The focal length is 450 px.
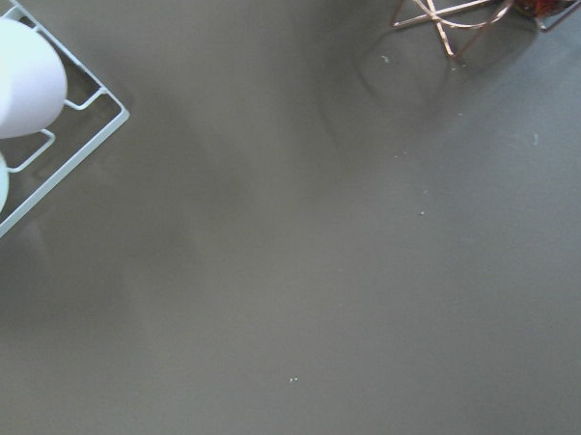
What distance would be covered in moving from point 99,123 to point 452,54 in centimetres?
29.8

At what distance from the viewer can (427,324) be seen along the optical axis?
373 mm

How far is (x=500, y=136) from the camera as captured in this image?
37.0 centimetres

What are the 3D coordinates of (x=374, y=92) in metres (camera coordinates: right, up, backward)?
(0.070, 0.104, -0.371)

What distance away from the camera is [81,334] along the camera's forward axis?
37.7 centimetres

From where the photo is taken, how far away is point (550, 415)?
37.2cm

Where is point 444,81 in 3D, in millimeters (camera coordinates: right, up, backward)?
(127, 112, -370)

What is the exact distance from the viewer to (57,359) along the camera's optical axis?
0.378 m

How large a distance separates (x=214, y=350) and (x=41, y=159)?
21.7 cm

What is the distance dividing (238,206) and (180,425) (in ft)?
0.626

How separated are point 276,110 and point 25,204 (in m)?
0.227

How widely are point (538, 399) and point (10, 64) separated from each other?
45.0cm

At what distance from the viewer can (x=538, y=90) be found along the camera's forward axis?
0.369m

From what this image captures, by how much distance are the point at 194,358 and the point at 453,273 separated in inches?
8.90

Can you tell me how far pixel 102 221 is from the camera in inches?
14.80

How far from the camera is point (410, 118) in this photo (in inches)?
14.61

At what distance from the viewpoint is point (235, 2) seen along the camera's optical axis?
372mm

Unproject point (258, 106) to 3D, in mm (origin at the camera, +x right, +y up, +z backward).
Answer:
(-27, 92, -373)
